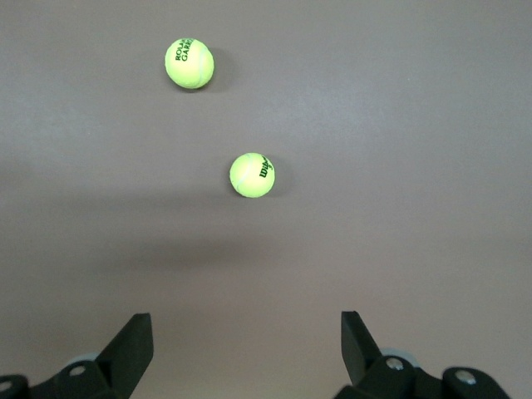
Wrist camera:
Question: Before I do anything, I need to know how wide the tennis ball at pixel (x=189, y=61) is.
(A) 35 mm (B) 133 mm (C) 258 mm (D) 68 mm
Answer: D

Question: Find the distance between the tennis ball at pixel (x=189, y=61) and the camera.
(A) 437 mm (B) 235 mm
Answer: A

